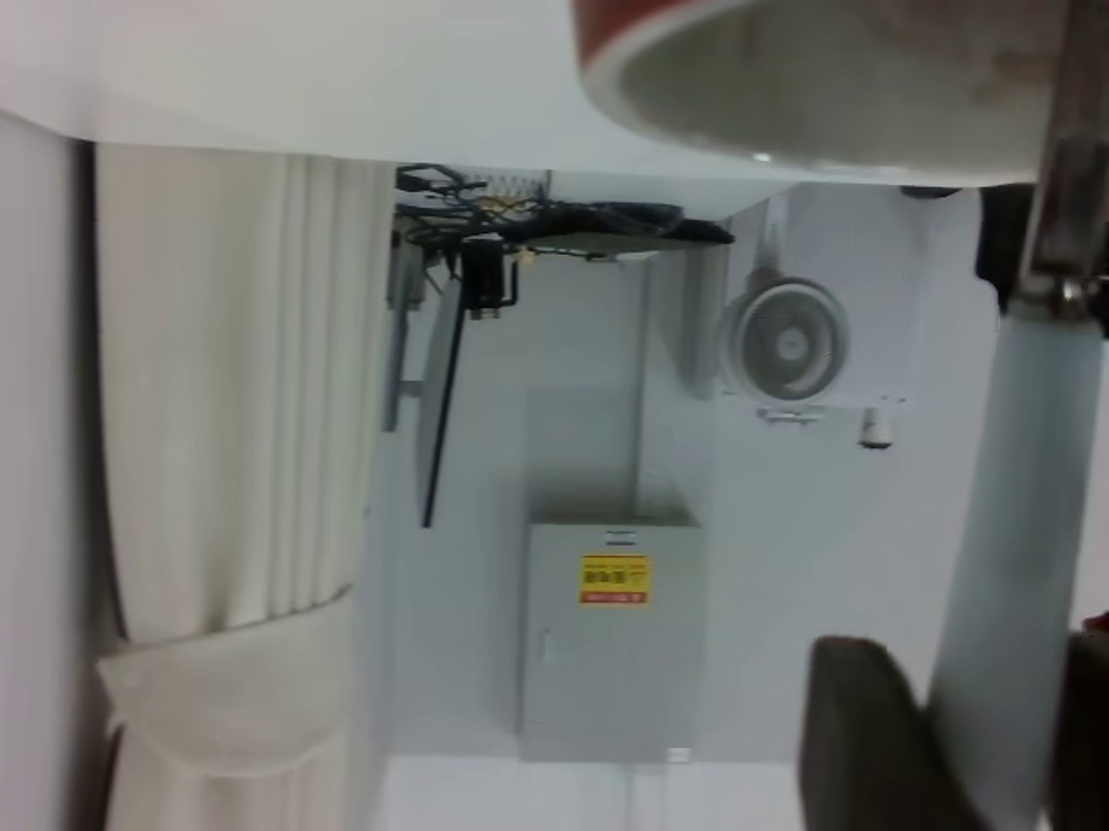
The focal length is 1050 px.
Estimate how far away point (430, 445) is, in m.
1.26
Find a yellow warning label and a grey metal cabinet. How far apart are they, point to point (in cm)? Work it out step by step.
Yellow warning label: pixel (614, 579), depth ≈ 212.6 cm
Grey metal cabinet: pixel (610, 643), depth ≈ 214.3 cm
Offset in the image plane ≈ 13.3 cm
Depth offset = 214.3 - 212.6 = 1.7 cm
Total distance = √(offset in the image plane² + depth offset²) = √(13.3² + 1.7²) = 13.4 cm
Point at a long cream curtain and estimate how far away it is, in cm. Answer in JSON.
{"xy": [226, 433], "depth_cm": 61.9}
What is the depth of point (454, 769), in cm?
221.0
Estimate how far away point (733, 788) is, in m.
2.21
